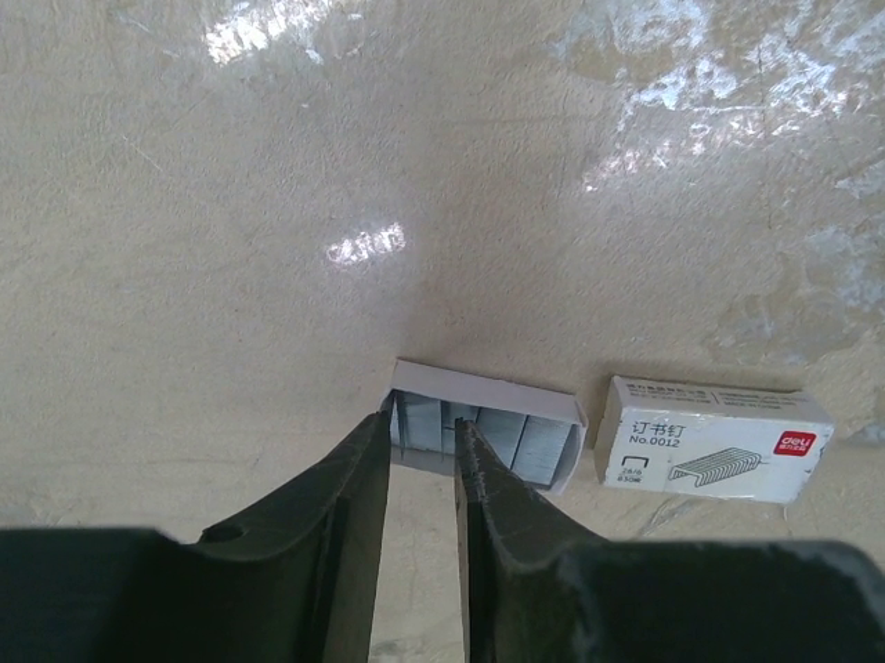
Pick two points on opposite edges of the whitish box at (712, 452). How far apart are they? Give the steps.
True span ~ 3.2 cm
Opposite edges: (709, 498), (718, 386)
Span in pixels = sqrt((718 - 709)**2 + (498 - 386)**2) = 112 px
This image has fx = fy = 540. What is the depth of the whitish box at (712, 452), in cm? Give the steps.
Distance from the camera = focal length * true span / span in pixels = 540 * 3.2 / 112 = 15.4 cm
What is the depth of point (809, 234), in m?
0.13
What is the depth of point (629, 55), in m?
0.11
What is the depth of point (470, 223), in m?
0.13
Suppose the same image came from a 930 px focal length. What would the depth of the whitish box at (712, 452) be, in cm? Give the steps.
Distance from the camera = focal length * true span / span in pixels = 930 * 3.2 / 112 = 26.6 cm
